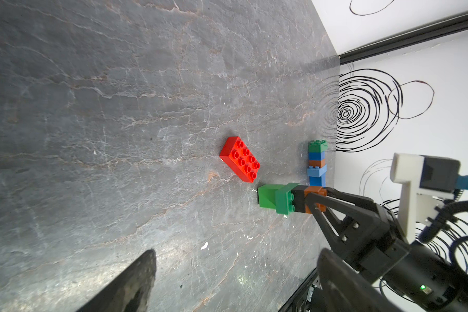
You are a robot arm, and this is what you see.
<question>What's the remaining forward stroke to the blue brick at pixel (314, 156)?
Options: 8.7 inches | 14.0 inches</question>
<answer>14.0 inches</answer>
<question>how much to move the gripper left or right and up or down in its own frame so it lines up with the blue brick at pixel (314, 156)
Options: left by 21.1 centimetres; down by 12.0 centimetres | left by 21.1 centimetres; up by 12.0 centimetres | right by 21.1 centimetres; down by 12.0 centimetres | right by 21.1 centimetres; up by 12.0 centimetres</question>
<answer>right by 21.1 centimetres; down by 12.0 centimetres</answer>
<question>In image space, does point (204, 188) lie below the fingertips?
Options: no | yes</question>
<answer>no</answer>
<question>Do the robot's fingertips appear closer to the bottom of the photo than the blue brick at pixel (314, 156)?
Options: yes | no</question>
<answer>yes</answer>
